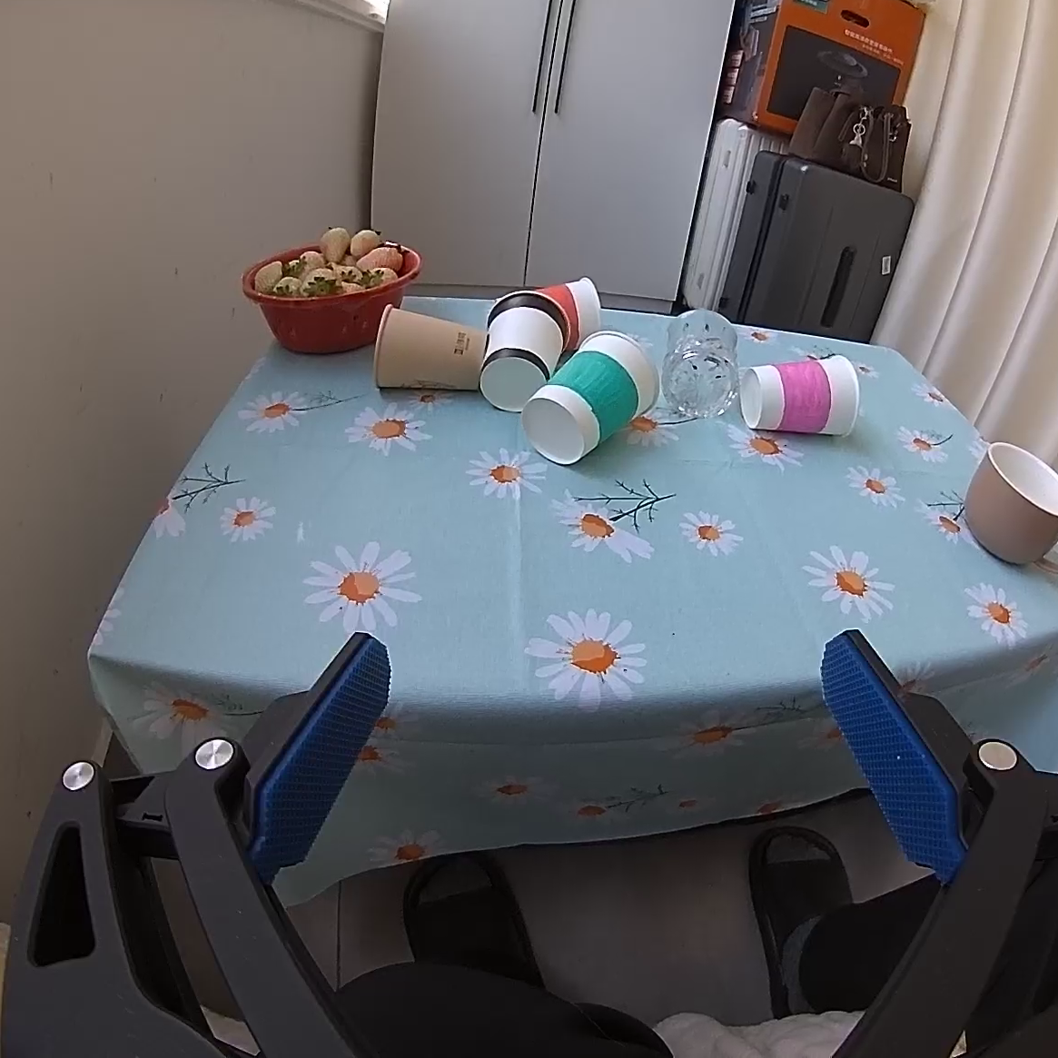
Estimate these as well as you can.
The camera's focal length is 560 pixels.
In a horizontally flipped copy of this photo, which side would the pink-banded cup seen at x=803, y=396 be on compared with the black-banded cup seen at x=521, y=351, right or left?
left

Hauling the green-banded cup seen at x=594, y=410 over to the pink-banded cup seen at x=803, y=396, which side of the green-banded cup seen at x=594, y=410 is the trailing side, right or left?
left

